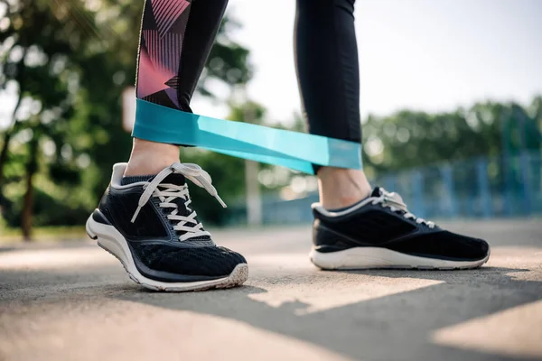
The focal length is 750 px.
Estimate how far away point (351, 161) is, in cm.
110.6
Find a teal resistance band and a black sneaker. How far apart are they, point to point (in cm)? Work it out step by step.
Teal resistance band: at (244, 139), depth ≈ 104.6 cm
Black sneaker: at (389, 239), depth ≈ 106.7 cm
Offset in the image plane ≈ 25.2 cm
Depth offset = 106.7 − 104.6 = 2.1 cm
Straight-line distance = √(offset in the image plane² + depth offset²) = √(25.2² + 2.1²) = 25.3 cm
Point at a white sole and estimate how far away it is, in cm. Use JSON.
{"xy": [383, 260], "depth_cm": 107.3}
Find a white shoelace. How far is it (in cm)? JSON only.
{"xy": [179, 193], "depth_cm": 96.1}
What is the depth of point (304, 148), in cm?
108.9
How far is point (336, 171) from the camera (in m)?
1.111
